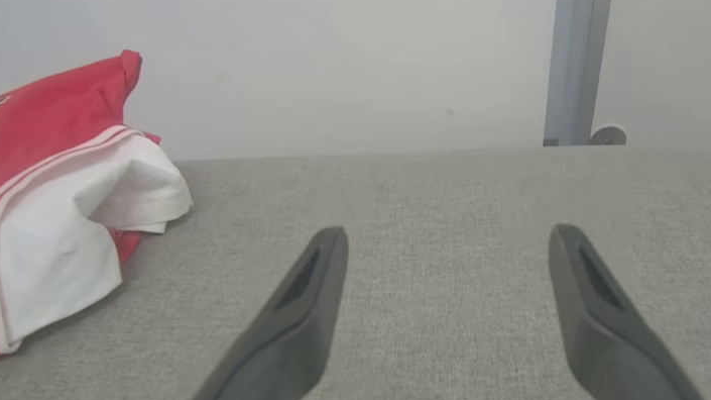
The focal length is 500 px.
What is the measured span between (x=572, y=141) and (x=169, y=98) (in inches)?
17.07

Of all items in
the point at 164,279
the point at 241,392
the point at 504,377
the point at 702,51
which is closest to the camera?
the point at 241,392

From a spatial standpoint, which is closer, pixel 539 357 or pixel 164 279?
pixel 539 357

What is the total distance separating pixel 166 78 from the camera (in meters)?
0.513

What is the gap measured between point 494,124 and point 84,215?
38.9 cm

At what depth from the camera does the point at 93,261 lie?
24.9cm

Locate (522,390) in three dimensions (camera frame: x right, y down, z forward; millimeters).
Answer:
(65, 73, 192)

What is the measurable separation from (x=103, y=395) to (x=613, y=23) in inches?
20.30

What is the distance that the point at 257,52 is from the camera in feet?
1.608

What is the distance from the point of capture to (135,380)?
222 mm

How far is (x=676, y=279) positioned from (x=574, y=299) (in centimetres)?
18.6

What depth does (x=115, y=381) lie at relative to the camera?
223mm

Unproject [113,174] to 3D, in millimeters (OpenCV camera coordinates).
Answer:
(-115, -13, 263)

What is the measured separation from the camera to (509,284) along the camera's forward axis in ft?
0.773

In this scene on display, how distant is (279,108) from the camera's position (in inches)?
20.57

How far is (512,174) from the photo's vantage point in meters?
0.309

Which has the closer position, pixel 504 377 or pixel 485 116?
pixel 504 377

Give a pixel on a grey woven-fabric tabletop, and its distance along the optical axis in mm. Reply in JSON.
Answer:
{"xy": [439, 397], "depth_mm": 195}
